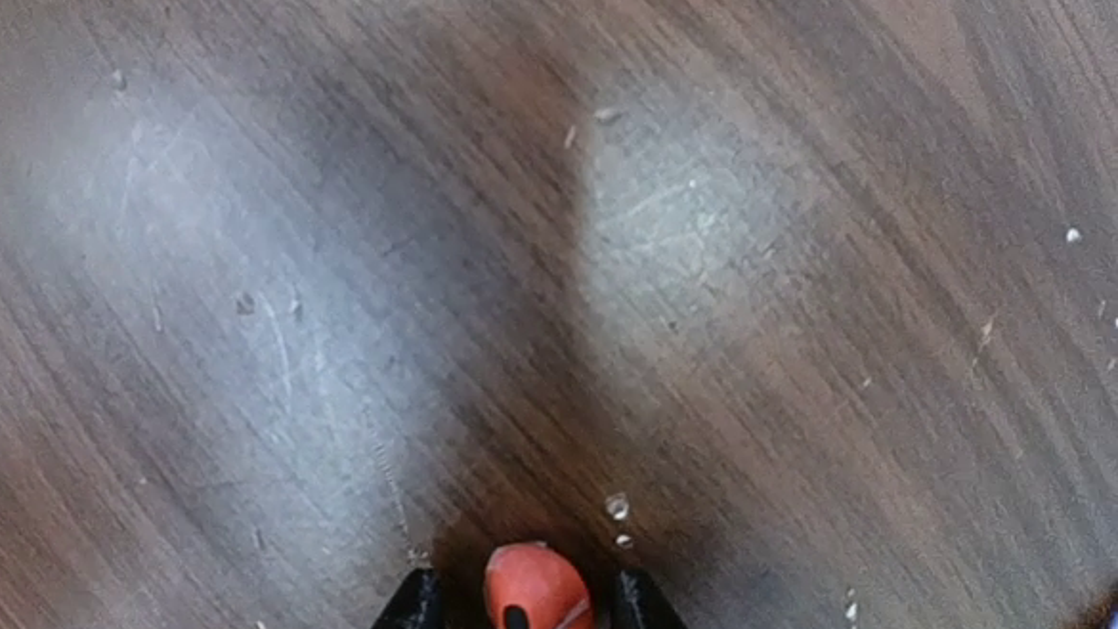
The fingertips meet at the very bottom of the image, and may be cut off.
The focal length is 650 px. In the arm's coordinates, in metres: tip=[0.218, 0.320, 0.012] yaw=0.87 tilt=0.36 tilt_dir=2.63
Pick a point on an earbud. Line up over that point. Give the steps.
Earbud: pixel (537, 599)
Where the gripper would land: (526, 603)
Error right in the image ~ 0.002 m
Error up in the image ~ 0.007 m
Image right, in the arm's axes = (cos(yaw), sin(yaw)) = (cos(0.87), sin(0.87)) = (0.645, 0.764)
Image up, in the arm's axes = (-sin(yaw), cos(yaw)) = (-0.764, 0.645)
Move = error right * image right + error up * image up = 0.002 * (0.645, 0.764) + 0.007 * (-0.764, 0.645) = (-0.004, 0.006) m
Goal = tip + move = (0.218, 0.320) + (-0.004, 0.006) = (0.214, 0.326) m
Length of the move = sqrt((-0.004)**2 + 0.006**2) = 0.007 m
Lined up before the move (within 0.02 m)? 0.007 < 0.02, so yes
